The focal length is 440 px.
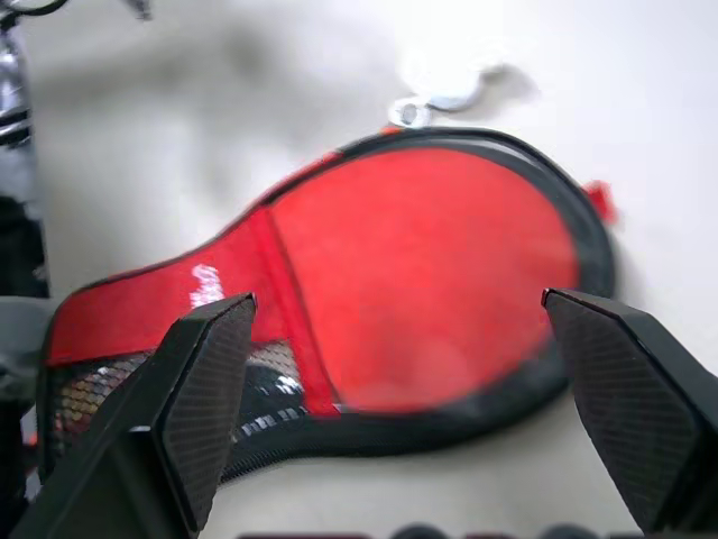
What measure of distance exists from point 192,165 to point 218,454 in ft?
0.763

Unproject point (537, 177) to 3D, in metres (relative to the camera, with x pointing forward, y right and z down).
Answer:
(0.198, 0.083, -0.041)

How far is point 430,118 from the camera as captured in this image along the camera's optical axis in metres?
0.258

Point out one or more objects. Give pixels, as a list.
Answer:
- black mesh pocket [100, 390]

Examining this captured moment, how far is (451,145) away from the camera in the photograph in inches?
8.32

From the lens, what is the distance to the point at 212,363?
74mm

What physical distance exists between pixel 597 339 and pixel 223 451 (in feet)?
0.234

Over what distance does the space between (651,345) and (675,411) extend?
0.037 feet

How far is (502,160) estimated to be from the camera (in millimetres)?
204

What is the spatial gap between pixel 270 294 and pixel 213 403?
12.3 cm

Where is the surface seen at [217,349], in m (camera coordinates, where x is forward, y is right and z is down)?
(0.077, -0.024, 0.014)

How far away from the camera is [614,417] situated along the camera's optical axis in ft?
0.247

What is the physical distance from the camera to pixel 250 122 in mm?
283

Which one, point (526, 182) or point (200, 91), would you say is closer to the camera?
point (526, 182)

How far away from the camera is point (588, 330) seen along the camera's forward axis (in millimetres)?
85

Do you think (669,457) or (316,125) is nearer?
(669,457)

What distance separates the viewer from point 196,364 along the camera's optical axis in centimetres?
6.8
